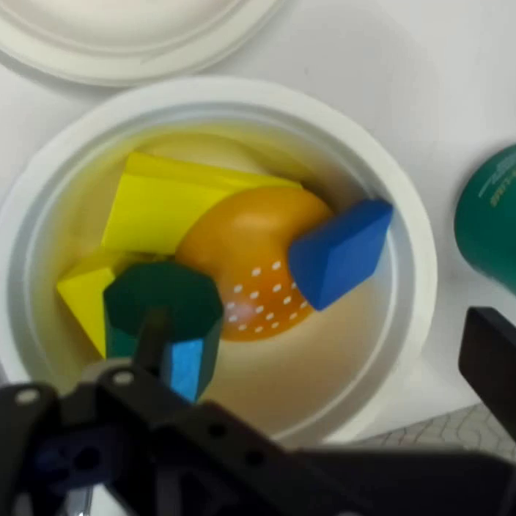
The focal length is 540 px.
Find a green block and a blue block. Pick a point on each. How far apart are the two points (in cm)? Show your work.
Green block: pixel (174, 289), depth ≈ 17.9 cm
Blue block: pixel (342, 252), depth ≈ 18.0 cm
Offset in the image plane ≈ 5.8 cm
Depth offset = 18.0 - 17.9 = 0.1 cm
Straight-line distance = sqrt(offset in the image plane^2 + depth offset^2) = sqrt(5.8^2 + 0.1^2) = 5.8 cm
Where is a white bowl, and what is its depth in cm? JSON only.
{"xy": [306, 377], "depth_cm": 21.9}
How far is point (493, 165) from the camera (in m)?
0.24
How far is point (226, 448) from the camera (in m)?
0.09
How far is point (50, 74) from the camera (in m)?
0.21
